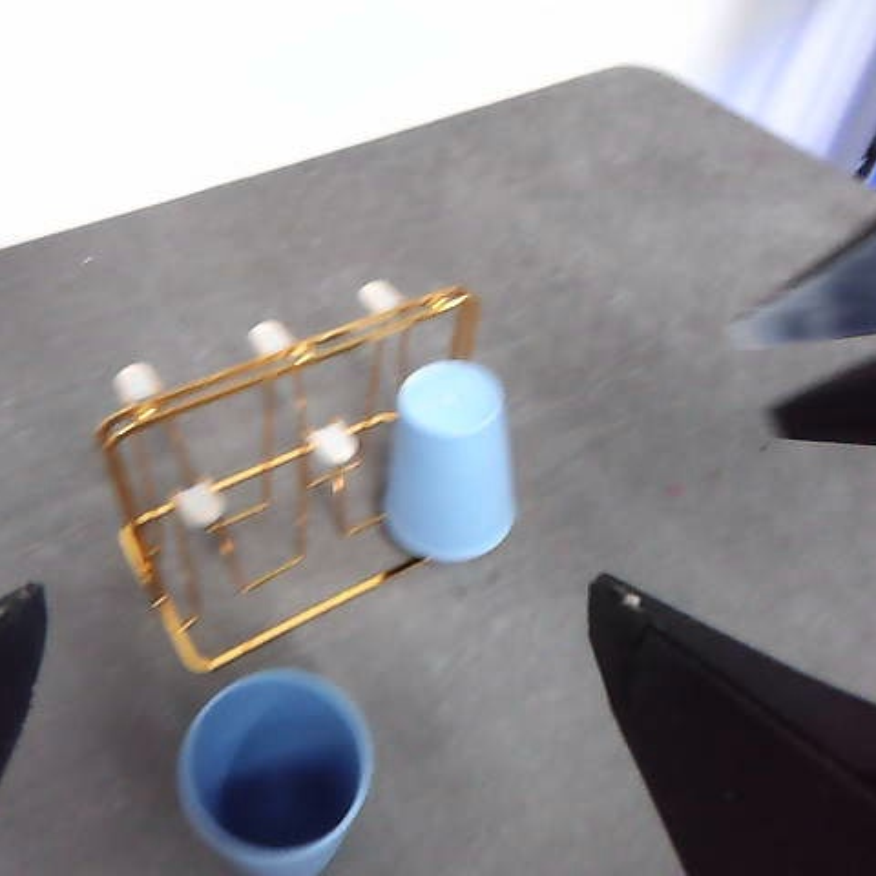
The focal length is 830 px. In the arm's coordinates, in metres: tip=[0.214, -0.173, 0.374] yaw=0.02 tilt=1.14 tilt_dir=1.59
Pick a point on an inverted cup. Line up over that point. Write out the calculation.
Inverted cup: pixel (449, 460)
Where the gripper would land: below the image
Error right in the image: about 0.076 m
Error up in the image: about 0.247 m
Image right, in the arm's axes = (cos(yaw), sin(yaw)) = (cos(0.02), sin(0.02)) = (1.000, 0.020)
Image up, in the arm's axes = (-sin(yaw), cos(yaw)) = (-0.020, 1.000)
Move = error right * image right + error up * image up = 0.076 * (1.000, 0.020) + 0.247 * (-0.020, 1.000) = (0.071, 0.249) m
Target = tip + move = (0.214, -0.173) + (0.071, 0.249) = (0.285, 0.076) m
Length of the move = sqrt(0.071^2 + 0.249^2) = 0.259 m
Lined up already (within 0.02 m)? 0.259 >= 0.02, so no
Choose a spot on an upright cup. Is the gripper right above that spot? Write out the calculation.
Upright cup: pixel (274, 767)
Where the gripper would land: below the image
Error right in the image: about -0.022 m
Error up in the image: about 0.115 m
Image right, in the arm's axes = (cos(yaw), sin(yaw)) = (cos(0.02), sin(0.02)) = (1.000, 0.020)
Image up, in the arm's axes = (-sin(yaw), cos(yaw)) = (-0.020, 1.000)
Move = error right * image right + error up * image up = -0.022 * (1.000, 0.020) + 0.115 * (-0.020, 1.000) = (-0.024, 0.115) m
Target = tip + move = (0.214, -0.173) + (-0.024, 0.115) = (0.190, -0.058) m
Length of the move = sqrt((-0.024)^2 + 0.115^2) = 0.117 m
Lined up (within 0.02 m)? 0.117 >= 0.02, so no
